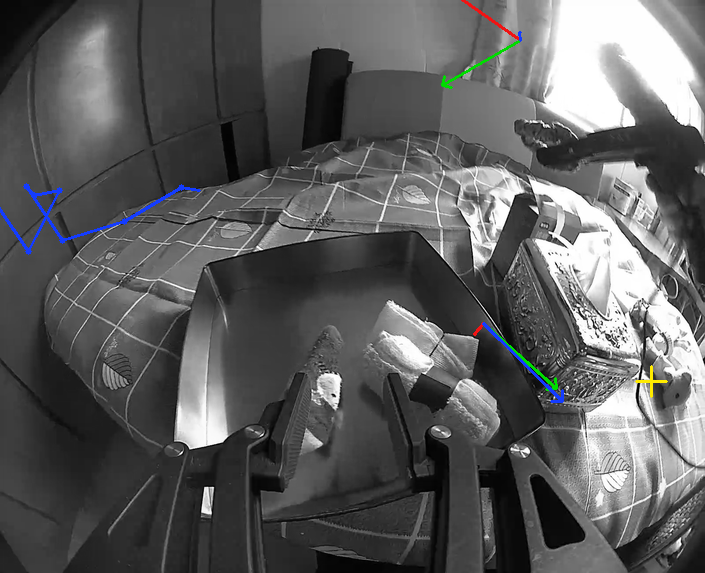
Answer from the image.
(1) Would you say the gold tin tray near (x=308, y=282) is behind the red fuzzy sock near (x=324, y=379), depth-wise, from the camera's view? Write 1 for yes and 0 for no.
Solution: 1
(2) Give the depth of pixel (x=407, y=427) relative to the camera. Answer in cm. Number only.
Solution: 7.8
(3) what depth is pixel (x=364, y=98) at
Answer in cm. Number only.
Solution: 82.1
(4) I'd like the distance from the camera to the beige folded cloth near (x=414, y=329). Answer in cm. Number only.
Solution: 24.7
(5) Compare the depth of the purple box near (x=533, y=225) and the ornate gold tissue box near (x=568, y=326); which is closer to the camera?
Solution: ornate gold tissue box
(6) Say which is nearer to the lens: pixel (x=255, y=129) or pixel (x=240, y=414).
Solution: pixel (x=240, y=414)
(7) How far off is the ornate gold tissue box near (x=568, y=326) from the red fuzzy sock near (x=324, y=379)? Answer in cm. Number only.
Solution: 20.4
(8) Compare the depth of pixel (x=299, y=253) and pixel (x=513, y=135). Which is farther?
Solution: pixel (x=513, y=135)
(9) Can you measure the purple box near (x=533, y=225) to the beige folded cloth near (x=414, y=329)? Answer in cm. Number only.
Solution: 21.7
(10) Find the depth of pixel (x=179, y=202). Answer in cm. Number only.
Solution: 58.3
